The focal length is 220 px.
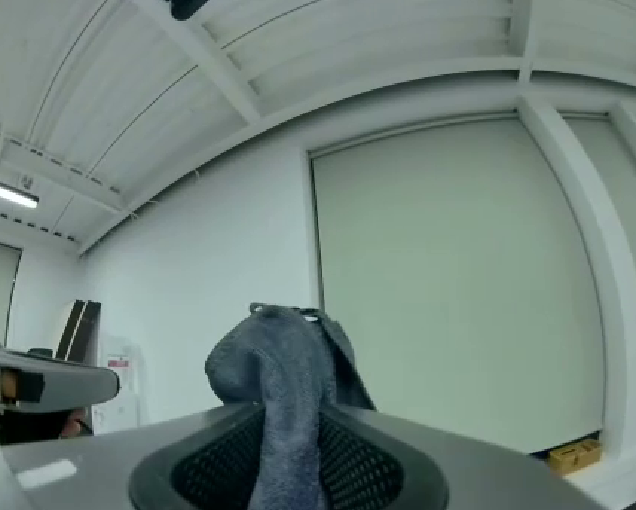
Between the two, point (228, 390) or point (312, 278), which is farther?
point (312, 278)

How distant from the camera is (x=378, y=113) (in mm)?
1318

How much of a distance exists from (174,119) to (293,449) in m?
2.020

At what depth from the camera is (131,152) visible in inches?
59.83

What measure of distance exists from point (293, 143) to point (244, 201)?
19.88 inches

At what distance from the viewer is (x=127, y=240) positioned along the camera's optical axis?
1.945 metres

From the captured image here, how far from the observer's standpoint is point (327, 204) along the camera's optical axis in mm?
1405

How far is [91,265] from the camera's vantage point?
2241 millimetres

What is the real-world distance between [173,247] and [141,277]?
1.563 ft

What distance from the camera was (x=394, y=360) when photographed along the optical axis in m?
0.996

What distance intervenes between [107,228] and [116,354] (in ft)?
5.834

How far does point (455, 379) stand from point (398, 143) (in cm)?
138.1

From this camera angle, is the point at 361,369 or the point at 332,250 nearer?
the point at 361,369

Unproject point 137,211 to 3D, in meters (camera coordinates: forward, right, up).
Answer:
(2.030, -1.953, 0.557)

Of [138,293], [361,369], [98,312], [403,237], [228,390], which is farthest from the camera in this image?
[98,312]

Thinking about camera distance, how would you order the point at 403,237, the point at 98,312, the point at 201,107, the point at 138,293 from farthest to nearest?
the point at 98,312
the point at 138,293
the point at 201,107
the point at 403,237

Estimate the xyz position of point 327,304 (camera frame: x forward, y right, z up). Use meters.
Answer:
(1.210, 0.056, -0.269)

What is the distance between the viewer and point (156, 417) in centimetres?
108.8

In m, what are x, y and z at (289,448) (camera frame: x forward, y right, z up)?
(0.078, -0.012, -0.088)

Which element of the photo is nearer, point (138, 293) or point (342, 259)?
point (342, 259)

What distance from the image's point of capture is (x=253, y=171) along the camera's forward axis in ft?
4.890

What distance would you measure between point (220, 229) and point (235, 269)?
1.124 ft

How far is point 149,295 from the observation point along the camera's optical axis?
4.909 ft
